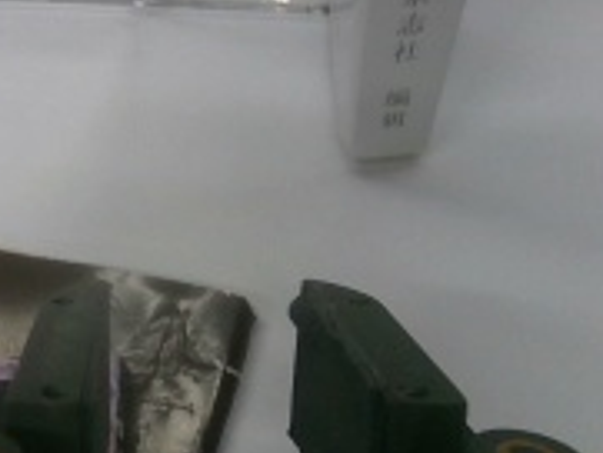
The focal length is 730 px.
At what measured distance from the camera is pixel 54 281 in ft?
0.502

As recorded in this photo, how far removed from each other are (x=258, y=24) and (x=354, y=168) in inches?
2.12

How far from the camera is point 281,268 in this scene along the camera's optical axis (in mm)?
157

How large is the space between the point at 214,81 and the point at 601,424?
11.5cm

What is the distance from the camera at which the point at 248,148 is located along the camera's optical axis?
6.92 inches

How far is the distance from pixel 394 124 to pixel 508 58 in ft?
0.136

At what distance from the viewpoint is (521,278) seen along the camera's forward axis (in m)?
0.154

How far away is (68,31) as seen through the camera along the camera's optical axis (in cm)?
20.2

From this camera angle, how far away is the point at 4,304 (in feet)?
0.490

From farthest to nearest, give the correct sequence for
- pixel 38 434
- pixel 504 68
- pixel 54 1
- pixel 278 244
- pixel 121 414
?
pixel 54 1 → pixel 504 68 → pixel 278 244 → pixel 121 414 → pixel 38 434

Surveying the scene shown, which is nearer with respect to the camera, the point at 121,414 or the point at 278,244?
the point at 121,414

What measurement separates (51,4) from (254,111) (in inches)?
3.03

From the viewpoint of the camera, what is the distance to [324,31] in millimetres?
196

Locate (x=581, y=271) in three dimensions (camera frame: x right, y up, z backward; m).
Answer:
(0.052, -0.009, -0.155)

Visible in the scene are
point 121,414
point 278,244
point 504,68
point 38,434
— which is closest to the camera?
point 38,434

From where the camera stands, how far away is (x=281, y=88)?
0.186 m

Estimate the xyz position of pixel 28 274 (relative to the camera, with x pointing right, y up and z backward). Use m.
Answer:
(-0.060, -0.010, -0.153)

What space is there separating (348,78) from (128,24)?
0.258 ft

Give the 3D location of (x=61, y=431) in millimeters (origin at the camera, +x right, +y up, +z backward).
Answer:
(-24, -20, -68)

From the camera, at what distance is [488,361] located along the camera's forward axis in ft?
0.474

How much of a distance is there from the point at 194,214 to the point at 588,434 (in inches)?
3.46

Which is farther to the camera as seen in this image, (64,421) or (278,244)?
(278,244)

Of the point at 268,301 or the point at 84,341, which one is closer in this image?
the point at 84,341
